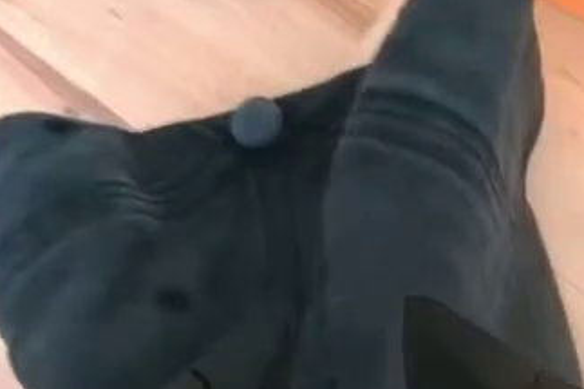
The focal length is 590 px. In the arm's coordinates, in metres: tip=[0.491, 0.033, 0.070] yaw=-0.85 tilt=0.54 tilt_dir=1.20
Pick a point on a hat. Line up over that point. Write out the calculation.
Hat: at (183, 236)
Going straight down, the gripper lands at: (366, 313)
Offset right in the picture ≈ -0.063 m
Offset up in the picture ≈ 0.021 m
Picture right, in the arm's axes = (cos(yaw), sin(yaw)) = (cos(-0.85), sin(-0.85)) = (0.660, -0.751)
Picture up, in the arm's axes = (-sin(yaw), cos(yaw)) = (0.751, 0.660)
Move = offset right · picture right + offset up · picture up = -0.063 · (0.660, -0.751) + 0.021 · (0.751, 0.660) = (-0.026, 0.061) m
Goal = tip + move = (0.491, 0.033) + (-0.026, 0.061) = (0.465, 0.094) m
Length of the move = √((-0.026)² + 0.061²) = 0.066 m
Lined up before moving (within 0.02 m)? 0.066 ≥ 0.02, so no
